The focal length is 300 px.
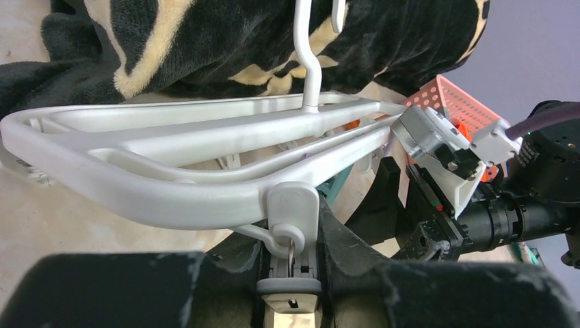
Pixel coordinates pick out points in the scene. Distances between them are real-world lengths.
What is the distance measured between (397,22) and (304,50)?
0.165 meters

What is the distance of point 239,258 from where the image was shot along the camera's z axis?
7.4 cm

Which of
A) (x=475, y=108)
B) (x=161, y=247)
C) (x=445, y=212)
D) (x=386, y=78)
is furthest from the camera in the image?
(x=475, y=108)

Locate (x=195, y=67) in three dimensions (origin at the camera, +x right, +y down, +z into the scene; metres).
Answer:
(-0.062, -0.059, 0.182)

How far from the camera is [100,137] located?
0.114m

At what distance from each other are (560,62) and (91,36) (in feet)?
2.664

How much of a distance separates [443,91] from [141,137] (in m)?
0.508

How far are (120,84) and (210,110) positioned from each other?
0.169 ft

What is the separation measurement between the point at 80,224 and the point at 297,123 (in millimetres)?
165

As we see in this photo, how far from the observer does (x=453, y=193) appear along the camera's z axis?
7.89 inches

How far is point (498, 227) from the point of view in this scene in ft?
0.729

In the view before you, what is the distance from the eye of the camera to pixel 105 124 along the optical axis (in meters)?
0.143

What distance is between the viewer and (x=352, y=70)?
380 millimetres

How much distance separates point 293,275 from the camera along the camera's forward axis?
8.8 centimetres

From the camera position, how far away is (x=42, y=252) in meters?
0.185

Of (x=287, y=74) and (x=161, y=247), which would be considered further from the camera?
(x=287, y=74)

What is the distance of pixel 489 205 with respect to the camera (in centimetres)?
22.5

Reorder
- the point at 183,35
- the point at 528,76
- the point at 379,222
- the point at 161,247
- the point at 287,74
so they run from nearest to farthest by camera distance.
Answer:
the point at 183,35, the point at 161,247, the point at 379,222, the point at 287,74, the point at 528,76

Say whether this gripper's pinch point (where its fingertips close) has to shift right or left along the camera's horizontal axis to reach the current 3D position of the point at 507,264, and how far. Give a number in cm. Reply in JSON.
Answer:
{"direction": "right", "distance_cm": 2.4}

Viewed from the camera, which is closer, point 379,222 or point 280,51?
point 280,51

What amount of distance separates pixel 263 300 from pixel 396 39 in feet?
1.101

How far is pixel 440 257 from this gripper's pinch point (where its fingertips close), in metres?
0.111

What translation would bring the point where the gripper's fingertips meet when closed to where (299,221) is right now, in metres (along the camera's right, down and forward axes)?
(0.002, -0.001, -0.057)

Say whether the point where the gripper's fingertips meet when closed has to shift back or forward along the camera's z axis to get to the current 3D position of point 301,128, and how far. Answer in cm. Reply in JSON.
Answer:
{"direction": "forward", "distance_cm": 4.8}

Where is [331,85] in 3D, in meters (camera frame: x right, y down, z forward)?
(0.047, -0.103, 0.385)

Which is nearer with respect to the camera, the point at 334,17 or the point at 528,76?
the point at 334,17

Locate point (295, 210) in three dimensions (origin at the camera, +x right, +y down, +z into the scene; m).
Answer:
(0.000, 0.014, 0.091)
